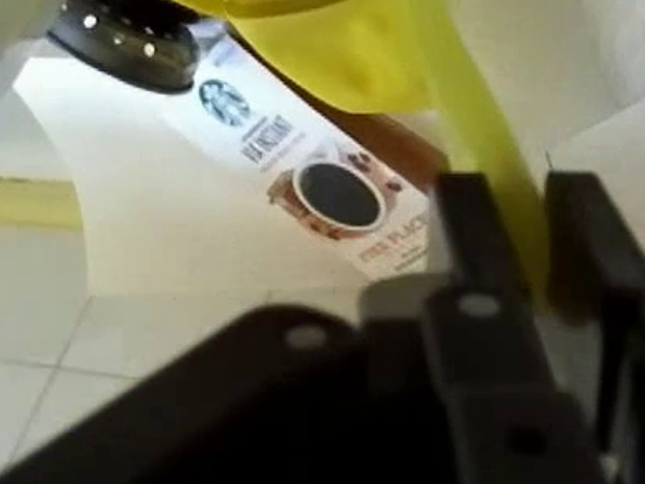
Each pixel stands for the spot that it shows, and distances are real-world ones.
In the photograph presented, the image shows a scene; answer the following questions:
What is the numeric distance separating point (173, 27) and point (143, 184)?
0.156 m

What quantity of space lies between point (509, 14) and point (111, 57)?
6.36 inches

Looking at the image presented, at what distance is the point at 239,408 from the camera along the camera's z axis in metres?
0.109

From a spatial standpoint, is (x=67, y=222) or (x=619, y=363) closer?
(x=619, y=363)

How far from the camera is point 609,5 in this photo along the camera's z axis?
43.8cm

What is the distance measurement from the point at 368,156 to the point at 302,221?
0.076m

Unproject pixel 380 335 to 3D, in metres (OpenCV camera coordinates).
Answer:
(0.006, 0.010, 0.132)

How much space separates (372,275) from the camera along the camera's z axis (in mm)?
620

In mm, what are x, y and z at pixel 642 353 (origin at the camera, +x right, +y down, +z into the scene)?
(33, 11, 126)

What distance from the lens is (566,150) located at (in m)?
0.538

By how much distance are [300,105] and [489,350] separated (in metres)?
0.430

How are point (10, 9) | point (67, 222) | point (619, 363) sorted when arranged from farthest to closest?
point (67, 222) → point (10, 9) → point (619, 363)

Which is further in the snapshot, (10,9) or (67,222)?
(67,222)

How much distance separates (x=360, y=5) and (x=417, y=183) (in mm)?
119

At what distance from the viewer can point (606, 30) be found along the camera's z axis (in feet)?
1.455

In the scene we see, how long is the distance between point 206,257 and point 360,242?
10.0 centimetres

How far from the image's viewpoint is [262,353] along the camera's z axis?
11.7 centimetres

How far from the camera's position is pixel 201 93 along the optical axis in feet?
1.870

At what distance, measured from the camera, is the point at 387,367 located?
0.415 ft

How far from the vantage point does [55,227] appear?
0.737 m

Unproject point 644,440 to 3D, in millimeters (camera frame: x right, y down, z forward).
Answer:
(34, 21, 132)

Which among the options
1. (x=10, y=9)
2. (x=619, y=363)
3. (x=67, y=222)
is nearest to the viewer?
(x=619, y=363)
